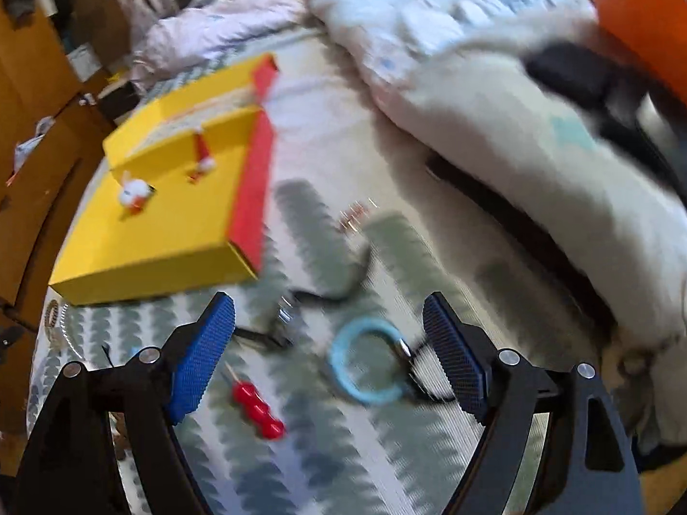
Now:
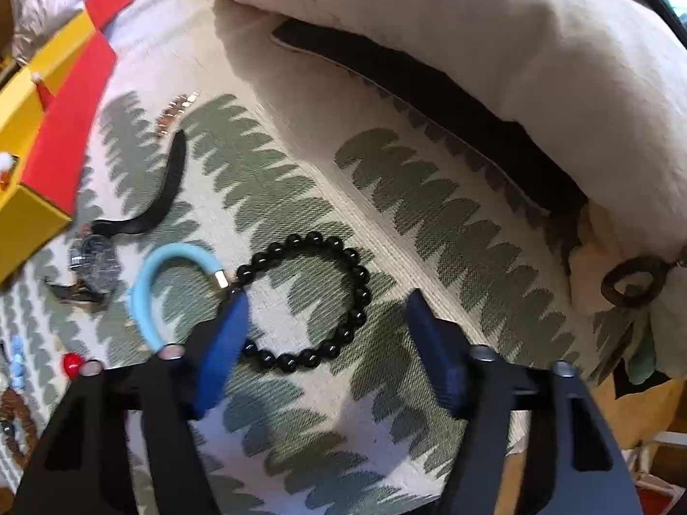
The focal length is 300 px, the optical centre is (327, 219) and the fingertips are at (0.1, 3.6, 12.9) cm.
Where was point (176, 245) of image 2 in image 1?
[375, 321]
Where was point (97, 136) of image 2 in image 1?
[274, 210]
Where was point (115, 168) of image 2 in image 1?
[304, 249]
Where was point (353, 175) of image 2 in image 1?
[485, 290]
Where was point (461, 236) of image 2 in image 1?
[544, 337]
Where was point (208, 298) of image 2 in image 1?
[391, 360]
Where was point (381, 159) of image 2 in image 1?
[502, 282]
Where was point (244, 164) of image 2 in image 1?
[414, 270]
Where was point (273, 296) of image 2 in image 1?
[436, 362]
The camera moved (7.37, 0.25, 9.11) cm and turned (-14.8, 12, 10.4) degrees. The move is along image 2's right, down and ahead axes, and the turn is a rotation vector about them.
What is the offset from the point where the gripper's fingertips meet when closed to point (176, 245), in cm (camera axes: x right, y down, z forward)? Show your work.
Same point in image 1: (375, 321)
Lens distortion: too large to triangulate
Depth ≈ 13.8 cm
Right of the camera ≈ -7.6 cm
Down from the camera ≈ 1.3 cm
From the fingertips = (right, down, depth) − fingertips = (-7.6, 1.3, 13.8) − (0.1, 3.6, 12.9) = (-7.7, -2.3, 0.9) cm
Between the fingers? no
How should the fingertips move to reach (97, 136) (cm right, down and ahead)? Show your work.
Same point in image 1: (274, 210)
Lens distortion: too large to triangulate
Depth ≈ 20.0 cm
Right of the camera ≈ -20.4 cm
Down from the camera ≈ -7.4 cm
From the fingertips = (right, down, depth) − fingertips = (-20.4, -7.4, 20.0) − (0.1, 3.6, 12.9) = (-20.5, -11.0, 7.1) cm
Between the fingers? no
